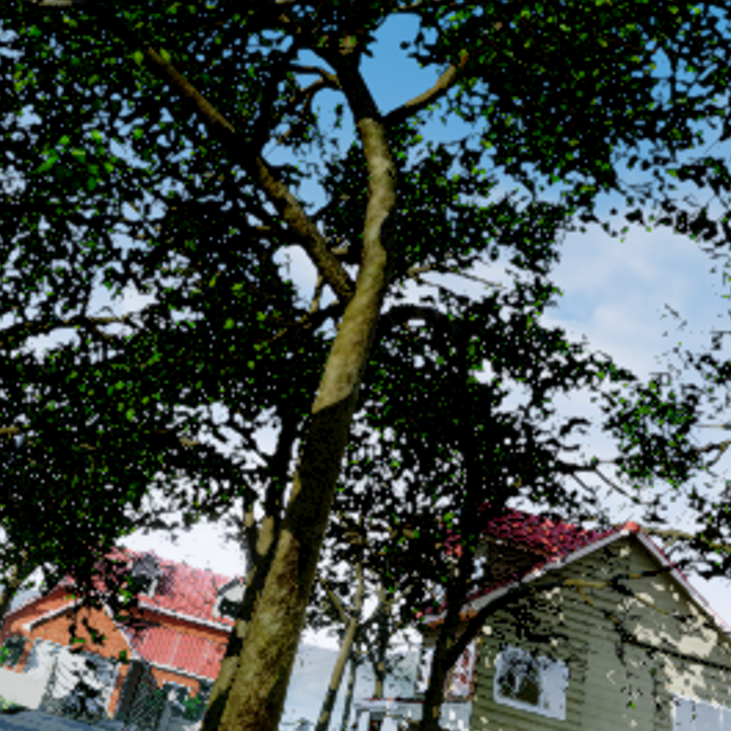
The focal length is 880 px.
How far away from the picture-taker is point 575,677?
89.2 feet

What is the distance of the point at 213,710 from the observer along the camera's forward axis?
26004mm

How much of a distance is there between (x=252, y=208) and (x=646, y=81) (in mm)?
7382

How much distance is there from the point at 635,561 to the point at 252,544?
11400mm

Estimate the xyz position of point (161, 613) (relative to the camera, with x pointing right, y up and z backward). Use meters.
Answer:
(-13.52, -15.06, -62.31)

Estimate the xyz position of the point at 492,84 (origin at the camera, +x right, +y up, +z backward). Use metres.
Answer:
(2.30, 5.23, -15.40)

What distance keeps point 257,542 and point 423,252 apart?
11403mm

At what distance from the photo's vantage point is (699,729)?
90.0 feet

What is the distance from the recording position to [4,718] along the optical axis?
37.7m

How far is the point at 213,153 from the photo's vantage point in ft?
69.6

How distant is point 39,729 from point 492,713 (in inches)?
775

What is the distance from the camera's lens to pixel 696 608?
2835 centimetres

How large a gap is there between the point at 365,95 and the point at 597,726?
1961 cm

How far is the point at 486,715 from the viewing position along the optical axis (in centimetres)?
2653

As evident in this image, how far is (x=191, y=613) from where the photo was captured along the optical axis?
62.1 metres

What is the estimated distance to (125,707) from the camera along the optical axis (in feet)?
192

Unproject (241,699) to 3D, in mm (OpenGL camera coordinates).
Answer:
(-1503, -3702, -11531)
